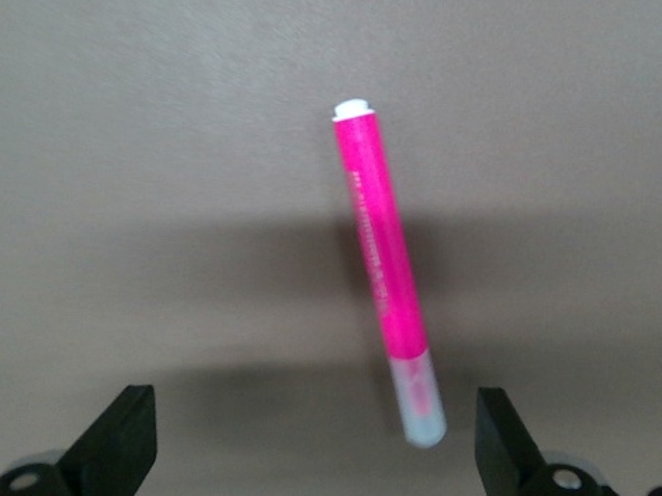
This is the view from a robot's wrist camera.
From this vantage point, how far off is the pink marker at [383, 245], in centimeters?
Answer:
It's 19.7 cm away.
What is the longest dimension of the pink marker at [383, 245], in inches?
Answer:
close to 5.3 in
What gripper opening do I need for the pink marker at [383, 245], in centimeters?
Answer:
roughly 1.5 cm
